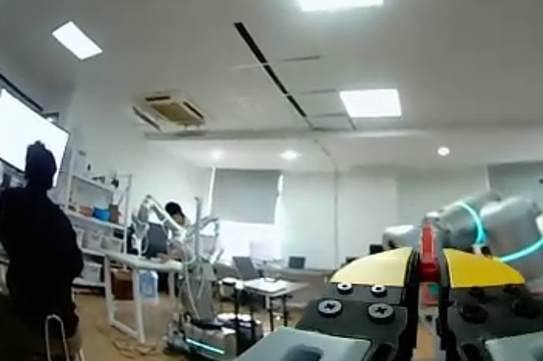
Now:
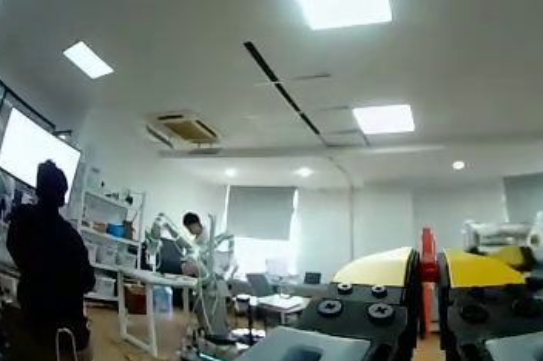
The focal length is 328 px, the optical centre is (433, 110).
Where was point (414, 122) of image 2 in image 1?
[401, 108]
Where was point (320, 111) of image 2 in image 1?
[307, 94]
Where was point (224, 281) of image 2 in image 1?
[210, 265]
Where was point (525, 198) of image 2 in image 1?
[509, 185]
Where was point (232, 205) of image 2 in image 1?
[217, 188]
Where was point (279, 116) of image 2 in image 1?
[267, 98]
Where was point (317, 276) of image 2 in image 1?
[301, 261]
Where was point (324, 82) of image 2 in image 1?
[313, 64]
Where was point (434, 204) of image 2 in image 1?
[418, 190]
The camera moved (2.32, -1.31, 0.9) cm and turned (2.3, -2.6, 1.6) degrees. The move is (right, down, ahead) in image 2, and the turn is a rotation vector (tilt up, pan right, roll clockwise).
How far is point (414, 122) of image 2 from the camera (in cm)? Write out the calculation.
In image 1: (401, 108)
Lens distortion: small
Without the rotation = (401, 108) rotated by (-2.3, 2.6, -1.6) degrees = (416, 122)
Disparity in x = 416 - 414 = 2 px, too small to triangulate
Depth by eye: about 361.8 cm
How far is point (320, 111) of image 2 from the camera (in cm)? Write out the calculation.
In image 1: (307, 94)
Lens distortion: too large to triangulate
Depth by eye: about 326.4 cm
